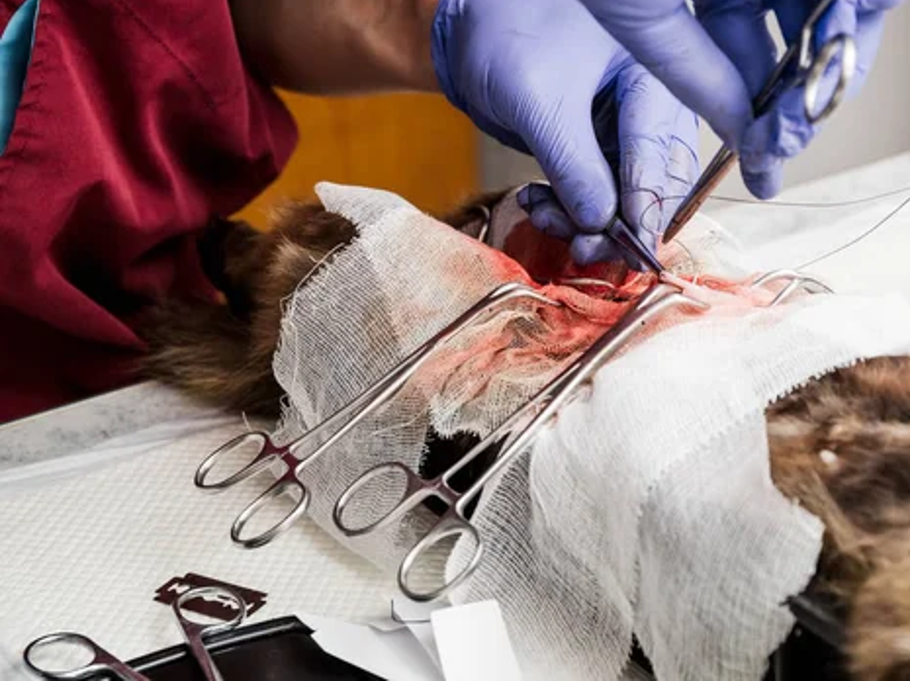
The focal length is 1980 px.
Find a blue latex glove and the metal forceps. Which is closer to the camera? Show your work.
Blue latex glove: pixel (566, 108), depth ≈ 99.6 cm
Metal forceps: pixel (507, 454), depth ≈ 82.9 cm
Compare the depths: 82.9 < 99.6
Closer to the camera: metal forceps
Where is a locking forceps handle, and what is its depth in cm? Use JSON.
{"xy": [793, 67], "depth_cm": 83.3}
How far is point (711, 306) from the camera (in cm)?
88.8
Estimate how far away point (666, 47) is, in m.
0.84
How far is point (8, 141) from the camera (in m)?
1.02
